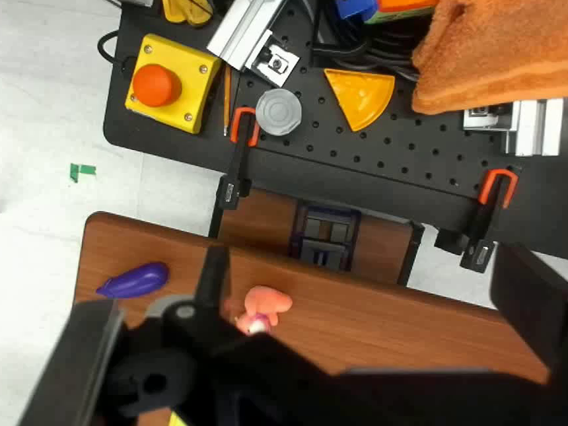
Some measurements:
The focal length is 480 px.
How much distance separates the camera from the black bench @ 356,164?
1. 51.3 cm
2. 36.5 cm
1
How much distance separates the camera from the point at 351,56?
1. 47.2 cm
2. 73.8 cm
1
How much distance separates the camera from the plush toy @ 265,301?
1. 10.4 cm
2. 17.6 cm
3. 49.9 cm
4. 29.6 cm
3
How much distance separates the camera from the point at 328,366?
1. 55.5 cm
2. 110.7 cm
1
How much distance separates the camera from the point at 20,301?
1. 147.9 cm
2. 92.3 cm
1
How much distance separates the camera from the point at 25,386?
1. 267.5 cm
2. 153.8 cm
2
